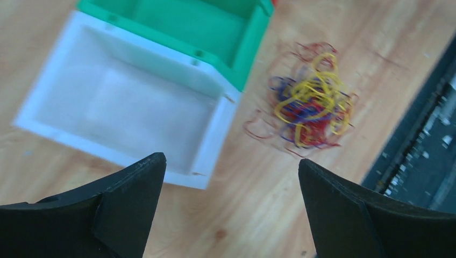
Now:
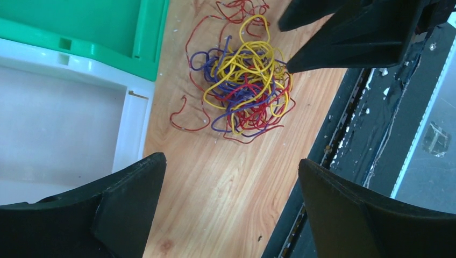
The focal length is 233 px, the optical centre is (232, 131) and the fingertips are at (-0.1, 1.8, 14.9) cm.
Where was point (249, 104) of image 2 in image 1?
[313, 119]
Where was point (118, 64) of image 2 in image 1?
[224, 73]
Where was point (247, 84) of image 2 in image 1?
[313, 103]
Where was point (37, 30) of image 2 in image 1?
[183, 42]
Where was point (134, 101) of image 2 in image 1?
[225, 103]
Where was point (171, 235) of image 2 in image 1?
[226, 225]
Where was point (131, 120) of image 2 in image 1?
[221, 116]
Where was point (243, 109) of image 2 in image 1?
[306, 125]
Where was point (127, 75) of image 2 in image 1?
[226, 82]
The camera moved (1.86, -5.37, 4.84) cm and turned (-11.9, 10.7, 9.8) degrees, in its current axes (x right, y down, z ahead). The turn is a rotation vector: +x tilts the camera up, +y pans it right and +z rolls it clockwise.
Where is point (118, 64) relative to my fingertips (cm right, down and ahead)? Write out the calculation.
In image 1: (224, 73)
Lens distortion: small
Corrected for the turn = (224, 73) rotated by (11.9, -10.7, -9.8) degrees = (162, 22)
Parallax in x = 162 − 118 = 44 px
Pixels from centre = 162 − 232 = -70 px
Depth = (focal length × move right − pixels from centre × move ahead) / parallax = (233 × 1.86 − (-70) × 4.84) / 44 = (433.38 − (-338.8)) / 44 = 772.18 / 44 = 17.5 cm
Right of the camera = (x − centre x) × depth / focal length = (118 − 232) × 17.5 / 233 = -8.6 cm
Down from the camera = (y − centre y) × depth / focal length = (64 − 131) × 17.5 / 233 = -5.0 cm
Offset = (right, down, depth) − fingertips = (-8.6, -5.0, 17.5) − (-0.1, 1.8, 14.9) = (-8.5, -6.8, 2.6) cm
Would the fingertips close on that exact spot? no
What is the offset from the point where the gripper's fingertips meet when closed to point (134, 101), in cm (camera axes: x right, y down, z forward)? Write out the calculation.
In image 1: (225, 103)
Lens distortion: small
Corrected for the turn = (225, 103) rotated by (11.9, -10.7, -9.8) degrees = (170, 56)
Parallax in y = 56 − 101 = -45 px
Pixels from centre = 56 − 131 = -75 px
Depth = (focal length × move down − pixels from centre × move ahead) / parallax = (233 × (-5.37) − (-75) × 4.84) / (-45) = (-1251.21 − (-363)) / (-45) = -888.21 / (-45) = 19.7 cm
Right of the camera = (x − centre x) × depth / focal length = (134 − 232) × 19.7 / 233 = -8.3 cm
Down from the camera = (y − centre y) × depth / focal length = (101 − 131) × 19.7 / 233 = -2.5 cm
Offset = (right, down, depth) − fingertips = (-8.3, -2.5, 19.7) − (-0.1, 1.8, 14.9) = (-8.2, -4.3, 4.8) cm
Would the fingertips close on that exact spot? no
